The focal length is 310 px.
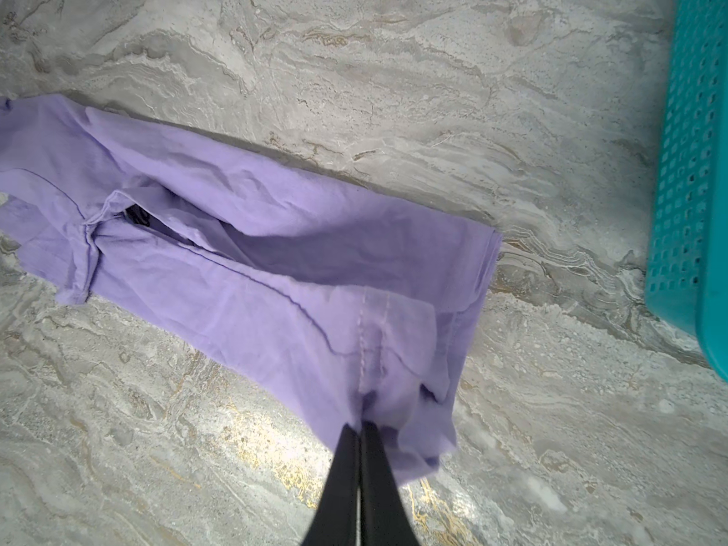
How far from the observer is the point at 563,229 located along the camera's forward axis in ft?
0.871

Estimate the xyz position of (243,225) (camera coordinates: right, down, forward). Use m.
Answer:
(-0.126, -0.046, 0.318)

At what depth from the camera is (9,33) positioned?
402 mm

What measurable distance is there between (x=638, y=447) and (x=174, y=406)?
421mm

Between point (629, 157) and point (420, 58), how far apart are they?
205 millimetres

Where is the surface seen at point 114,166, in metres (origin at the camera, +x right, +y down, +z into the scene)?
(-0.289, -0.115, 0.351)

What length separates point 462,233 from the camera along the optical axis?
279 mm

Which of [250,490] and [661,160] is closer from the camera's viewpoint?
[661,160]

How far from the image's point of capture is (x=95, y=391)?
1.114ft

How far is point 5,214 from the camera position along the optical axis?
375mm

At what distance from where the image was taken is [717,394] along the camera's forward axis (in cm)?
23.8

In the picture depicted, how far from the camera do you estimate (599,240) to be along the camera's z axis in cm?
25.9

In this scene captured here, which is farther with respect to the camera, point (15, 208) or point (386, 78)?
point (15, 208)

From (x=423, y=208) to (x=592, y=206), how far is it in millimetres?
143

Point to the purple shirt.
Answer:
[247,265]

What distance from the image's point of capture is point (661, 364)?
246 mm

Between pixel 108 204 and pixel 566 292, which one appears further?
pixel 108 204

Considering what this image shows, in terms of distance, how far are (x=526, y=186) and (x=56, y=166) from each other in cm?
51.7
